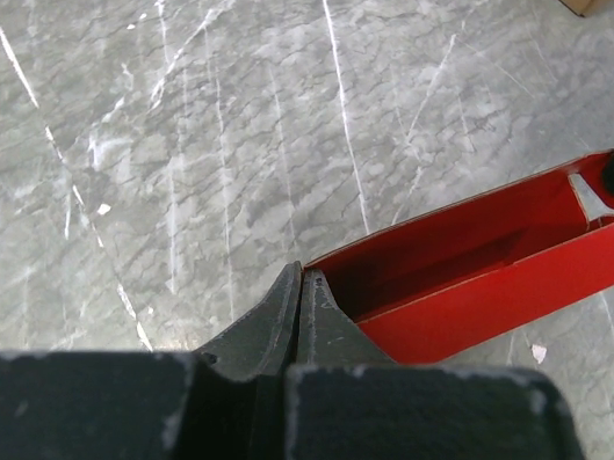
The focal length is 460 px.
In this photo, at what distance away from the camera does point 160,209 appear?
9.75 inches

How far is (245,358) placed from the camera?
0.076 m

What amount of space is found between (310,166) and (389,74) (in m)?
0.084

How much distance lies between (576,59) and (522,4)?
0.182ft

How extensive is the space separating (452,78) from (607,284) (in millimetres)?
171

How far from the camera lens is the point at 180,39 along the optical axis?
28.3 cm

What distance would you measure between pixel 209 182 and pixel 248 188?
22mm

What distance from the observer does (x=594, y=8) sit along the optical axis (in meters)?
0.309

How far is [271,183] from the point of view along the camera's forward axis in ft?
0.842

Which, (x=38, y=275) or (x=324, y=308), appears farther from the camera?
(x=38, y=275)

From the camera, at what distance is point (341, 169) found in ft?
0.861

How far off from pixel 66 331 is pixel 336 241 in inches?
5.59

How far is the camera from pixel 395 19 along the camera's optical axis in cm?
30.1

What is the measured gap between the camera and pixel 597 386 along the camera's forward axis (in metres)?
0.233

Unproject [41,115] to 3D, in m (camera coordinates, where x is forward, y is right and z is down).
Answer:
(0.260, -0.150, -0.065)

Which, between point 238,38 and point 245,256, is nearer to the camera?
point 245,256

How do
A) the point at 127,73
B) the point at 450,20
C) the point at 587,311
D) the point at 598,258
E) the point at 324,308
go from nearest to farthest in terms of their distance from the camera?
the point at 324,308 → the point at 598,258 → the point at 587,311 → the point at 127,73 → the point at 450,20

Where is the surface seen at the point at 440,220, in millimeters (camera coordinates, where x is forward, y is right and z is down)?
(167, 50, -3)

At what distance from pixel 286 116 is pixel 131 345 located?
0.151 m

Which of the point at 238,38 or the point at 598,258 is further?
the point at 238,38

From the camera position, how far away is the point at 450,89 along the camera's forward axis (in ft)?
0.938

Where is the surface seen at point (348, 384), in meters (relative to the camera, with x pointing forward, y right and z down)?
(0.033, 0.003, 0.011)

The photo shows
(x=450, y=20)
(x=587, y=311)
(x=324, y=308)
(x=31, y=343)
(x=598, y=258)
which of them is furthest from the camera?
(x=450, y=20)
